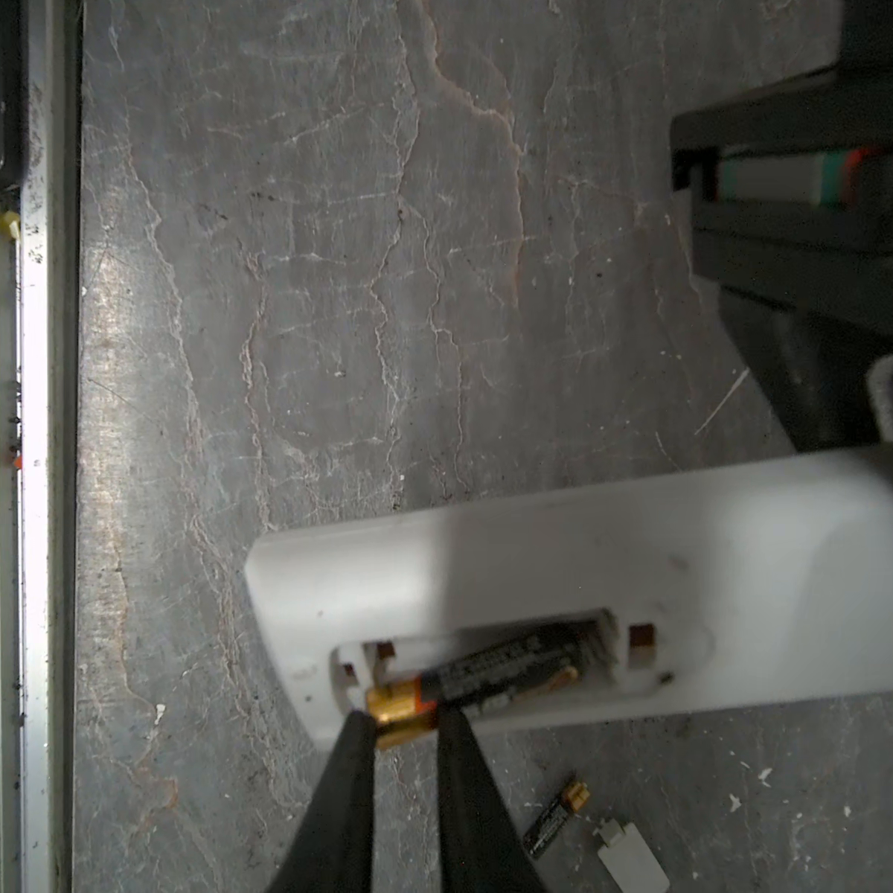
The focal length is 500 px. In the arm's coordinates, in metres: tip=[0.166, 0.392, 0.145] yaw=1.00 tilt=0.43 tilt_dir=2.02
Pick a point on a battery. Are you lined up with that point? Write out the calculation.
Battery: at (498, 670)
Going straight down, the gripper lands at: (403, 732)
Offset right in the image ≈ 0.019 m
Offset up in the image ≈ 0.010 m
Image right, in the arm's axes = (cos(yaw), sin(yaw)) = (cos(1.00), sin(1.00)) = (0.540, 0.841)
Image up, in the arm's axes = (-sin(yaw), cos(yaw)) = (-0.841, 0.540)
Move = offset right × image right + offset up × image up = 0.019 × (0.540, 0.841) + 0.010 × (-0.841, 0.540) = (0.002, 0.021) m
Target = tip + move = (0.166, 0.392) + (0.002, 0.021) = (0.168, 0.413) m
Length of the move = √(0.002² + 0.021²) = 0.021 m
Lined up (within 0.02 m)? 0.021 ≥ 0.02, so no
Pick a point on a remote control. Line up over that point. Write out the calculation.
Remote control: at (653, 557)
Going straight down, the gripper lands at: (403, 732)
Offset right in the image ≈ 0.039 m
Offset up in the image ≈ 0.034 m
Image right, in the arm's axes = (cos(yaw), sin(yaw)) = (cos(1.00), sin(1.00)) = (0.540, 0.841)
Image up, in the arm's axes = (-sin(yaw), cos(yaw)) = (-0.841, 0.540)
Move = offset right × image right + offset up × image up = 0.039 × (0.540, 0.841) + 0.034 × (-0.841, 0.540) = (-0.008, 0.051) m
Target = tip + move = (0.166, 0.392) + (-0.008, 0.051) = (0.158, 0.443) m
Length of the move = √((-0.008)² + 0.051²) = 0.052 m
Already lined up (within 0.02 m)? 0.052 ≥ 0.02, so no
